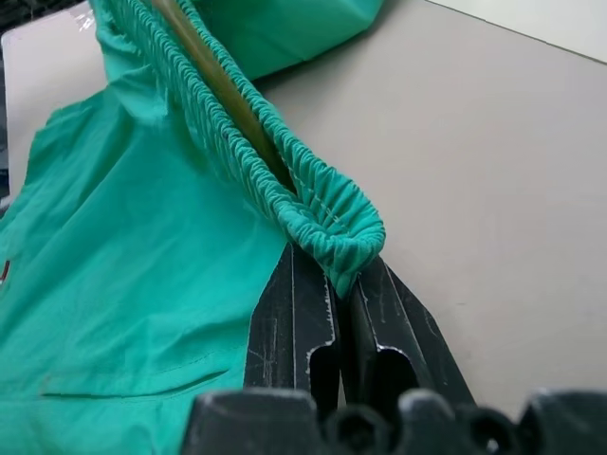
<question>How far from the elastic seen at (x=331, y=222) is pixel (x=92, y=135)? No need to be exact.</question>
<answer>The straight-line distance between pixel (x=92, y=135) and the elastic seen at (x=331, y=222) is 25 centimetres.</answer>
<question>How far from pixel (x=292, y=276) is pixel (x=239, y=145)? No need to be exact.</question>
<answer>The straight-line distance between pixel (x=239, y=145) and pixel (x=292, y=276) is 4 centimetres.</answer>
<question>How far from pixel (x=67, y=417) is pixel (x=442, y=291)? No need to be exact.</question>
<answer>The straight-line distance between pixel (x=442, y=291) and pixel (x=67, y=417) is 15 centimetres.</answer>
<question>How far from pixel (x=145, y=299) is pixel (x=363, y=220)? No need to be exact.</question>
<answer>The straight-line distance between pixel (x=363, y=220) and pixel (x=145, y=299) is 13 centimetres.</answer>
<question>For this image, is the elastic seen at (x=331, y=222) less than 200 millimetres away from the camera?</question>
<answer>yes</answer>
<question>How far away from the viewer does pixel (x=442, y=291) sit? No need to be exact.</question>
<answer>The camera is separated from pixel (x=442, y=291) by 14 centimetres.</answer>
